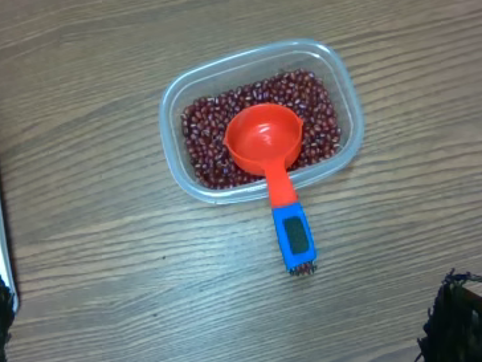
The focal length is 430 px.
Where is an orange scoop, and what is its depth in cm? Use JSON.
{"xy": [262, 139], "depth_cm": 38.1}
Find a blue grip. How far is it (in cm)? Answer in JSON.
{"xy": [295, 238], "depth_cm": 29.6}
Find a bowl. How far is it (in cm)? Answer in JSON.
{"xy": [248, 66], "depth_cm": 37.1}
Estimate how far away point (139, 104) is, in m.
0.439
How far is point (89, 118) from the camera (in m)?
0.441
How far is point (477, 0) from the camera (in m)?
0.430
